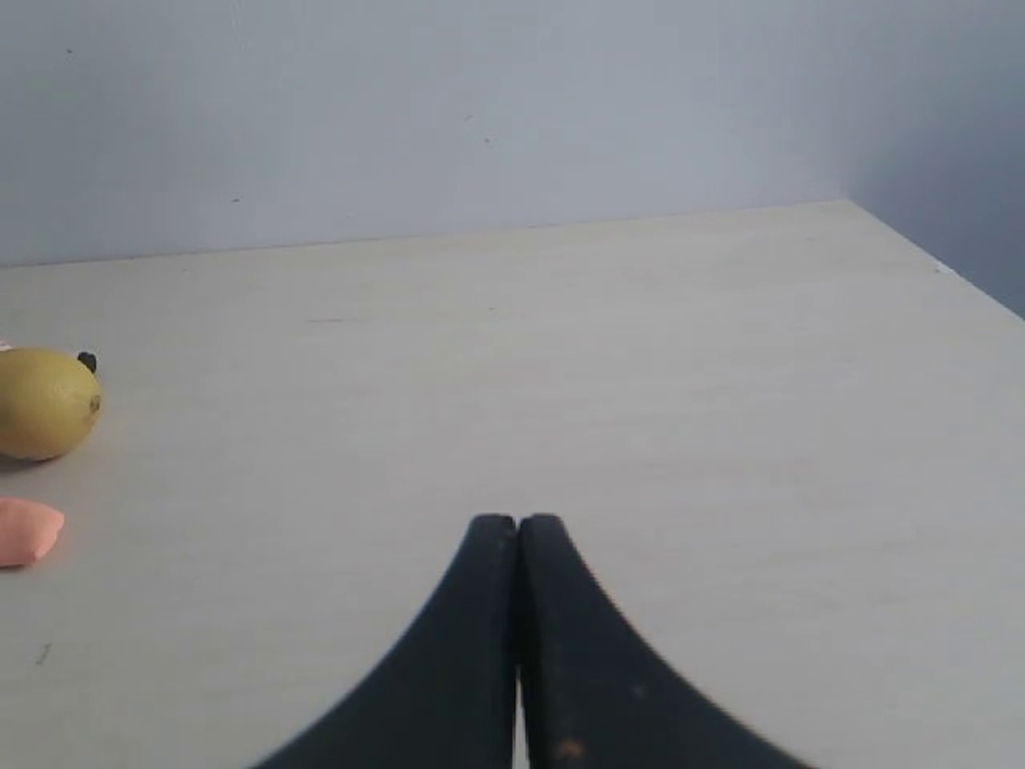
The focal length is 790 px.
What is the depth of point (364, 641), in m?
0.326
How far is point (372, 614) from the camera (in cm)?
33.8
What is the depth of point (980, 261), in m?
0.780
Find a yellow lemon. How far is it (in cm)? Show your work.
Location: (52, 396)
Edge pixels: (51, 350), (51, 457)
Span in the image = 457 - 350 = 107 px
Real span ≈ 5.6 cm
Distance from the camera = focal length · real span / span in the image = 790 · 5.6 / 107 = 41.3 cm
